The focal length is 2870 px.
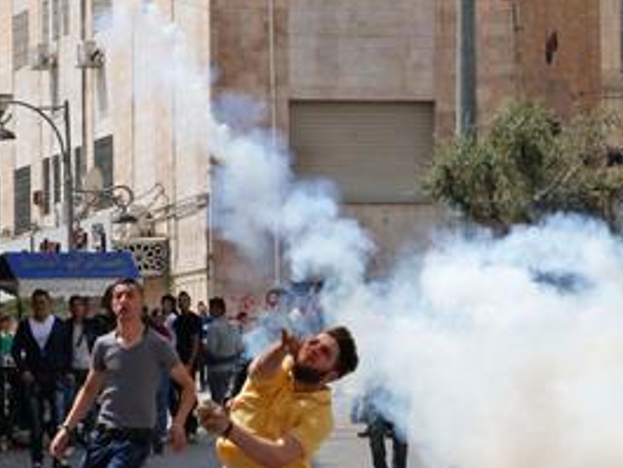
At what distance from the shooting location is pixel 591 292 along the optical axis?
63.2 feet

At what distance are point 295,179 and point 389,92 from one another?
281cm

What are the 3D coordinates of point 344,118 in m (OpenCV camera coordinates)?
(0.70, -2.44, 61.02)

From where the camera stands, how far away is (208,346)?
33221 mm

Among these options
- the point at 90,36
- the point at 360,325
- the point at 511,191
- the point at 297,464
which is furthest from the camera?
the point at 90,36

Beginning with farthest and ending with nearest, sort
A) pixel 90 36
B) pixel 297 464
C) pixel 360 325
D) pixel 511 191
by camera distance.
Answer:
pixel 90 36, pixel 511 191, pixel 360 325, pixel 297 464

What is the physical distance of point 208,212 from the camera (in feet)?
194

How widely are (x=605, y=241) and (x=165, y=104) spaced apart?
135ft

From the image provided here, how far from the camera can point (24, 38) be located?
239 feet

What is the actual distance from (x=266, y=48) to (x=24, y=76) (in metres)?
14.1

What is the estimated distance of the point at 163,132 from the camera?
6153cm

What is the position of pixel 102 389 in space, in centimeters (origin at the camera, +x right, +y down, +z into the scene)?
(-121, 90, 1664)

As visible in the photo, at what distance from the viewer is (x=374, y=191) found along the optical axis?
60600 millimetres

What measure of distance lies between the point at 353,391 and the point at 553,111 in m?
35.4

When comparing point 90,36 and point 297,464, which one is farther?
point 90,36

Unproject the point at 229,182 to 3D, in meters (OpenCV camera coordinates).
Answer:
(-1.70, -1.07, 59.21)

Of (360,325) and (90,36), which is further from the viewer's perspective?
(90,36)

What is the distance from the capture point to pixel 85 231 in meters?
64.9

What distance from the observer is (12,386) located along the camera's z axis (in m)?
36.3

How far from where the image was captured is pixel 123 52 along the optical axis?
215 ft

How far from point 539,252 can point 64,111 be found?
46.2 metres

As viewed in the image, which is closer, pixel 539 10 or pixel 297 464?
pixel 297 464

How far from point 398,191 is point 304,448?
49847 millimetres
